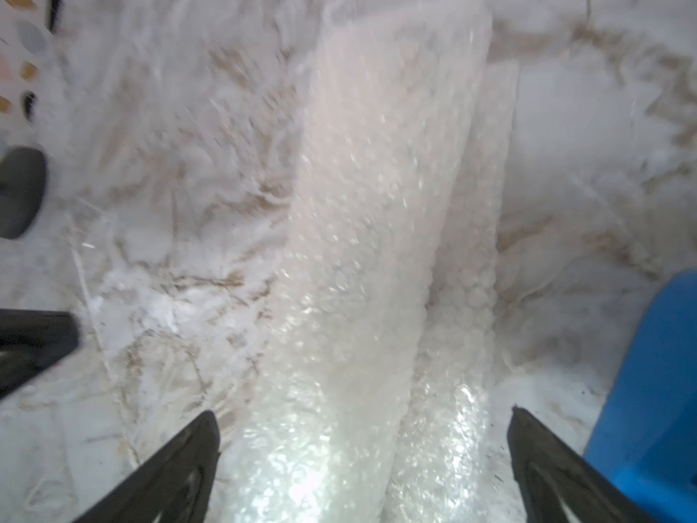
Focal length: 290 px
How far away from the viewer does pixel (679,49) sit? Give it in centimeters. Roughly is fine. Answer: 14cm
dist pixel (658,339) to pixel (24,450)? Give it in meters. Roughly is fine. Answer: 0.54m
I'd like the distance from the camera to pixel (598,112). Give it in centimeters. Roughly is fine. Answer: 15cm
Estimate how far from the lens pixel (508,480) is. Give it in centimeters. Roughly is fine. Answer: 15cm
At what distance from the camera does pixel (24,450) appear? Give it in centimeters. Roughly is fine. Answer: 32cm
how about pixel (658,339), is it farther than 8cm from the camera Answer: Yes
